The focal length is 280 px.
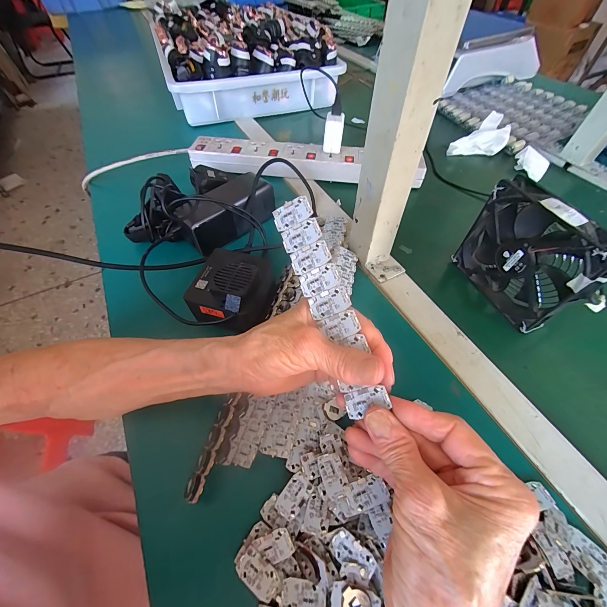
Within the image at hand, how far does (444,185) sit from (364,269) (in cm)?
25.3

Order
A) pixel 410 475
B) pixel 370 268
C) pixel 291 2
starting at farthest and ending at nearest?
1. pixel 291 2
2. pixel 370 268
3. pixel 410 475

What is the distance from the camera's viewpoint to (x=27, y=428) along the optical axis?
0.825 metres

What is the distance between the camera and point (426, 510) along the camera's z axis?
0.136 meters

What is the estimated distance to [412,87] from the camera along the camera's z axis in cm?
20.9

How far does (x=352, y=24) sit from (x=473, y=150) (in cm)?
82.2

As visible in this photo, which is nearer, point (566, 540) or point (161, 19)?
point (566, 540)

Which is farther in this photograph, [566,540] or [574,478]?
[574,478]

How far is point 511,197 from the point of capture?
0.894 ft

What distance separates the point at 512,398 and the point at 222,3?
116.9cm

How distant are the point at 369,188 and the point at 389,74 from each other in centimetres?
9.4

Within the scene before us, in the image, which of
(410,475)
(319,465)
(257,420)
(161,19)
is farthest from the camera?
(161,19)

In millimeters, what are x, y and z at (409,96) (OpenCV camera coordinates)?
(80, -156, 213)

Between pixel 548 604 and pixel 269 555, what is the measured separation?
17.8 cm

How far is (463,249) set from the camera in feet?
1.146

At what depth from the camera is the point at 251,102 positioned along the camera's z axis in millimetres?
610

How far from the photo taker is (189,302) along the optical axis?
284 millimetres

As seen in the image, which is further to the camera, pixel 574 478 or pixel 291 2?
pixel 291 2

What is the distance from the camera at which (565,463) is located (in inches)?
9.21

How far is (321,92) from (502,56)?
1.379 feet

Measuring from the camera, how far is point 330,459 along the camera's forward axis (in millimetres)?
216

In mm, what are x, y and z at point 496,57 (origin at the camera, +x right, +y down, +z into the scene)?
(436, -556, 639)

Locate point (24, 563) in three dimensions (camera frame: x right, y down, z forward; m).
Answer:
(-0.198, 0.185, 0.201)
